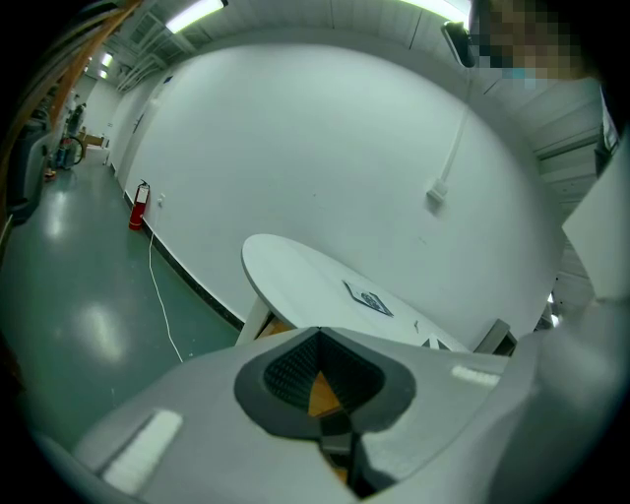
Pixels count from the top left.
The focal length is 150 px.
Which one is farther, camera-wise: pixel (220,329) or pixel (416,324)?
[1] pixel (416,324)
[2] pixel (220,329)
[2]
Work out how much farther pixel (187,251) lies from the camera than pixel (440,160) does.
[1] 8 centimeters
[2] 29 centimeters
[3] 15 centimeters
[2]
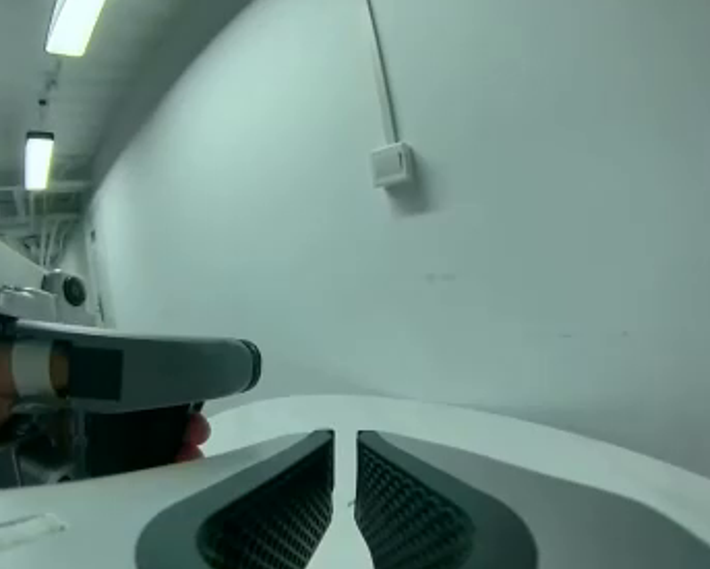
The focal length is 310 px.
Which one is farther, camera-wise: pixel (141,435) or pixel (274,404)?
[1] pixel (274,404)
[2] pixel (141,435)
[1]
Work out how much farther pixel (133,17) lies from the camera than pixel (342,110) does.
[1] 36 centimeters
[2] 21 centimeters
[1]
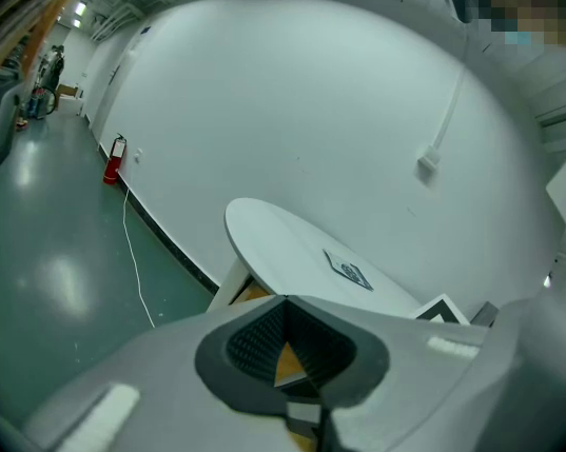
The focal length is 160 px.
Which one is farther, camera-wise: pixel (157,270) or pixel (330,113)?
[1] pixel (157,270)
[2] pixel (330,113)
[1]
Work out how much farther pixel (137,165) lies from the camera than pixel (141,267) does.
[1] 38 centimeters
[2] 65 centimeters
[3] 22 centimeters
[3]
